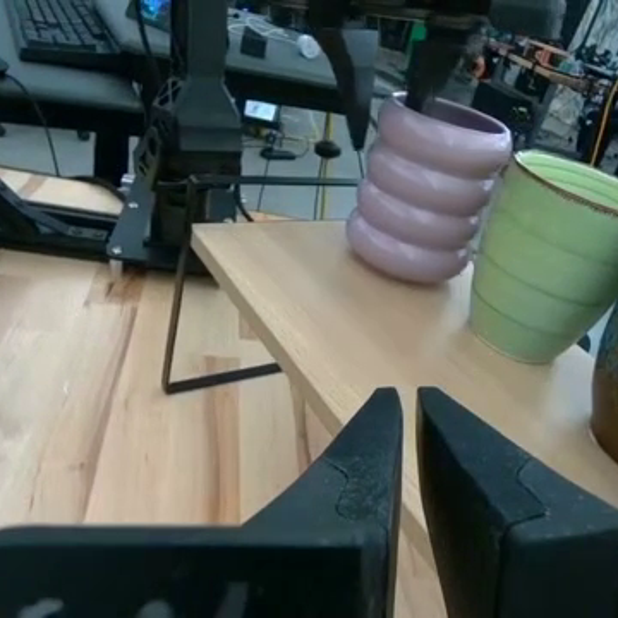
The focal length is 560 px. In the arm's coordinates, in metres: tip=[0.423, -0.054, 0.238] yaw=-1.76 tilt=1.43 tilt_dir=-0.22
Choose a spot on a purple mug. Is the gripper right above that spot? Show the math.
Purple mug: at (428, 186)
Where the gripper would land: below the image
Gap right in the image ~ 0.037 m
Gap up in the image ~ 0.245 m
Image right, in the arm's axes = (cos(yaw), sin(yaw)) = (cos(-1.76), sin(-1.76)) = (-0.188, -0.982)
Image up, in the arm's axes = (-sin(yaw), cos(yaw)) = (0.982, -0.188)
Move = gap right * image right + gap up * image up = 0.037 * (-0.188, -0.982) + 0.245 * (0.982, -0.188) = (0.234, -0.082) m
Target = tip + move = (0.423, -0.054) + (0.234, -0.082) = (0.657, -0.136) m
Distance to move = sqrt(0.234**2 + (-0.082)**2) = 0.248 m
Lined up (within 0.02 m)? 0.248 >= 0.02, so no
